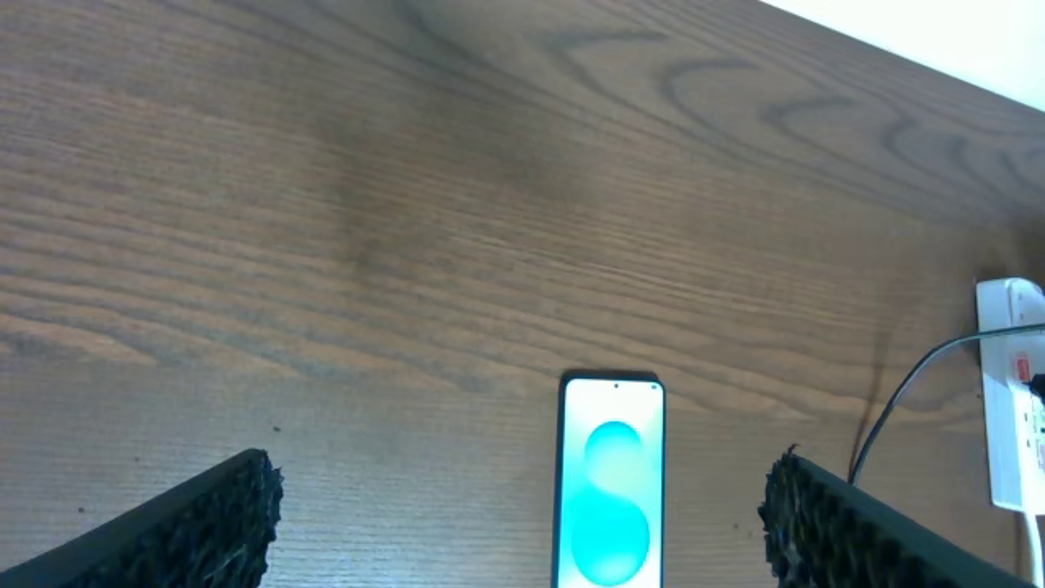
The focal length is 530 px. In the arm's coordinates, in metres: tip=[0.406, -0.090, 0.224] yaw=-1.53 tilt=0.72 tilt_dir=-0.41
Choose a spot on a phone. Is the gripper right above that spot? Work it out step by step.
Phone: pixel (608, 554)
Going straight down, the gripper lands at: (382, 416)
Error right in the picture: about 0.143 m
Error up in the picture: about -0.087 m
Picture right, in the arm's axes = (cos(yaw), sin(yaw)) = (cos(-1.53), sin(-1.53)) = (0.041, -0.999)
Picture up, in the arm's axes = (-sin(yaw), cos(yaw)) = (0.999, 0.041)
Move = error right * picture right + error up * picture up = 0.143 * (0.041, -0.999) + (-0.087) * (0.999, 0.041) = (-0.081, -0.146) m
Target = tip + move = (0.406, -0.090) + (-0.081, -0.146) = (0.325, -0.236) m
Length of the move = sqrt((-0.081)^2 + (-0.146)^2) = 0.167 m
Lined up (within 0.02 m)? 0.167 >= 0.02, so no
